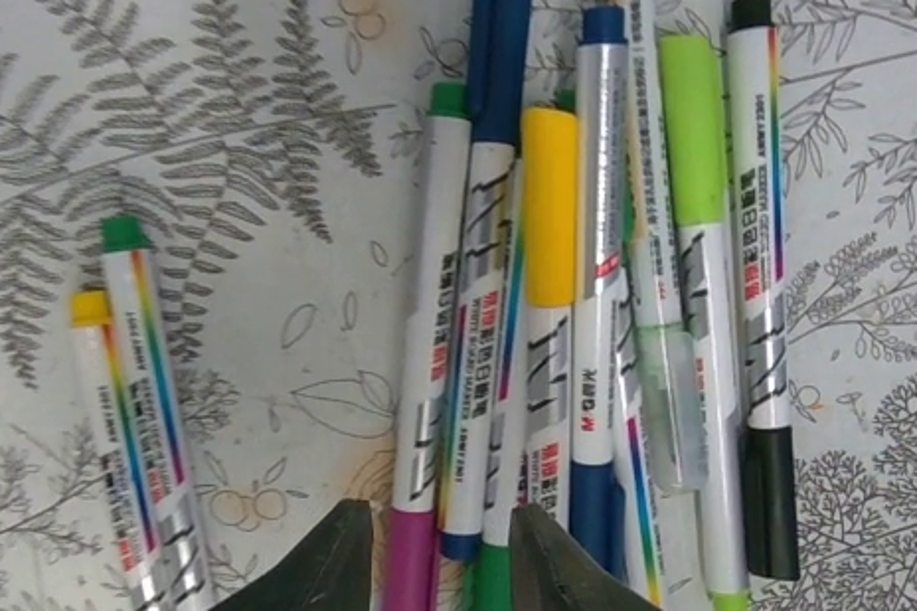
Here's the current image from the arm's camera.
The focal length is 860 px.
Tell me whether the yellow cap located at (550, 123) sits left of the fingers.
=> nope
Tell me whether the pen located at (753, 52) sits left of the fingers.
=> nope
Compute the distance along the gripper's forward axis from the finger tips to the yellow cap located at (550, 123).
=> 0.08 m
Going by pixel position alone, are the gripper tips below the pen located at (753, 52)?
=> yep
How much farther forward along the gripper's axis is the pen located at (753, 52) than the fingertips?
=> 0.10 m
